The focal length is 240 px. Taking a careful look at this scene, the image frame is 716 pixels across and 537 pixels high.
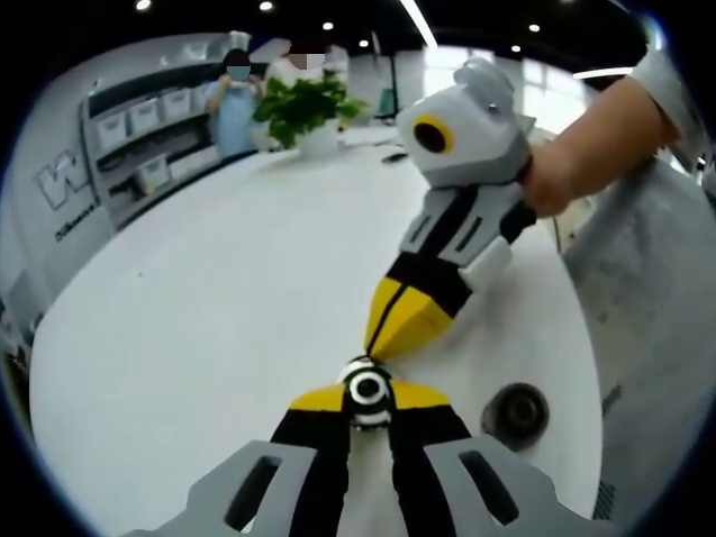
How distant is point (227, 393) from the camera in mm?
135

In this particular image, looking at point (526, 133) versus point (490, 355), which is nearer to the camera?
point (490, 355)

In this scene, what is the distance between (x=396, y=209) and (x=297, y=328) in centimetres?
22.9

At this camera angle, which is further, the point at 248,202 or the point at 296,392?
the point at 248,202

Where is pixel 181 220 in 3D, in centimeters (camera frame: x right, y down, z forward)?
(-41.6, -11.5, 44.4)

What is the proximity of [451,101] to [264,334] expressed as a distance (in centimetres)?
20.2

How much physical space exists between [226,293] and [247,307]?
41 millimetres

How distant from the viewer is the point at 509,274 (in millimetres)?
205

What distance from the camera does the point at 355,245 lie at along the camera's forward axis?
0.269 meters

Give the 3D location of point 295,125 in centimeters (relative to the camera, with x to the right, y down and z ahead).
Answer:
(-19.1, -43.1, 61.0)

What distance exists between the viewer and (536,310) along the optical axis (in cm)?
16.5

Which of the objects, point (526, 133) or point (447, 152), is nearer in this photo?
point (447, 152)

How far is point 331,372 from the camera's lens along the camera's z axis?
0.148 meters

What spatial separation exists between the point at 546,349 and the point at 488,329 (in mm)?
55

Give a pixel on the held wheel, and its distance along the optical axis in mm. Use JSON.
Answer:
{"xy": [368, 388], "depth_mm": 119}

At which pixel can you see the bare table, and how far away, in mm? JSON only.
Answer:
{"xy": [201, 315], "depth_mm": 200}

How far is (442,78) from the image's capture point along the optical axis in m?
2.965

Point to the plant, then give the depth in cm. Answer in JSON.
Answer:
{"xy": [307, 109], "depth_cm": 58.3}

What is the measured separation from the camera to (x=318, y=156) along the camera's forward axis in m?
0.708

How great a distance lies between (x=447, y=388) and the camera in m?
0.130
